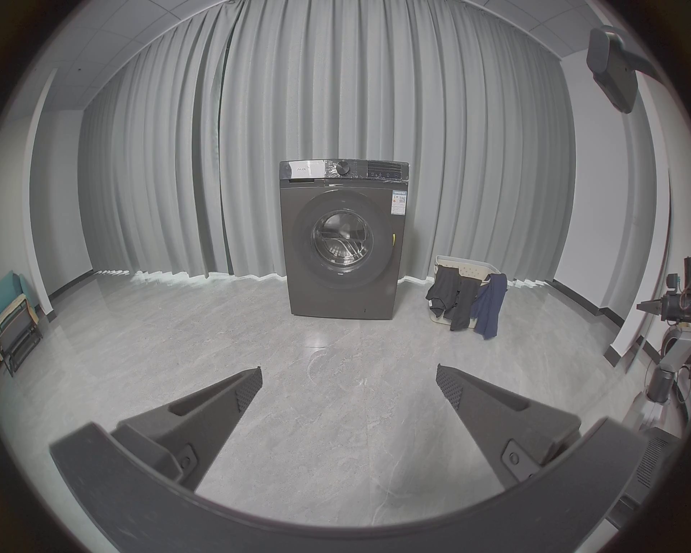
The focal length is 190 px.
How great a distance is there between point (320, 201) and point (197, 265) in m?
1.362

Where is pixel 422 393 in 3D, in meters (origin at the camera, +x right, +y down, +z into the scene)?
(0.307, 0.467, 0.634)

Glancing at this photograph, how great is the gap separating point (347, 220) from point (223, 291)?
1162mm

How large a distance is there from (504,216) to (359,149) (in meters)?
1.410

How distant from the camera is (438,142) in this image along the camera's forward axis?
44.25 inches

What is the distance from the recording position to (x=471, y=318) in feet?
3.074

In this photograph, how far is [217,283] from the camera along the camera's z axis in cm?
147.2

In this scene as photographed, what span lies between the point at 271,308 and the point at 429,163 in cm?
155.4

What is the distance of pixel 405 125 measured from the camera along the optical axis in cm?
110.2

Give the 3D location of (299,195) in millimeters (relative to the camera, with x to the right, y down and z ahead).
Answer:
(-211, -374, 816)

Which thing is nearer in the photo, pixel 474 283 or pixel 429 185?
pixel 474 283

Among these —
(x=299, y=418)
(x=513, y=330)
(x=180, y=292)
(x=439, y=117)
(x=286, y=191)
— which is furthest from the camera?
(x=180, y=292)

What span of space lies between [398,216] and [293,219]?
0.501 m

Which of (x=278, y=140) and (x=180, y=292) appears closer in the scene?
(x=278, y=140)

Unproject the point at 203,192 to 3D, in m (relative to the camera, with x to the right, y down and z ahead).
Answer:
(-1.177, -0.695, 1.247)

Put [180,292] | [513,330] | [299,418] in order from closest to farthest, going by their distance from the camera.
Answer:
[299,418]
[513,330]
[180,292]

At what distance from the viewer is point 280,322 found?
105.0 cm

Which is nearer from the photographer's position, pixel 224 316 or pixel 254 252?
pixel 224 316

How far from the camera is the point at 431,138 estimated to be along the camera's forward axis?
44.86 inches

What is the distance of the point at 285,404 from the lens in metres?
0.591

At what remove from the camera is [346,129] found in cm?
113.7

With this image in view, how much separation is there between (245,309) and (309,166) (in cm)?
95.4

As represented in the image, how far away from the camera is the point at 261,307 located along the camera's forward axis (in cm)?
117.6
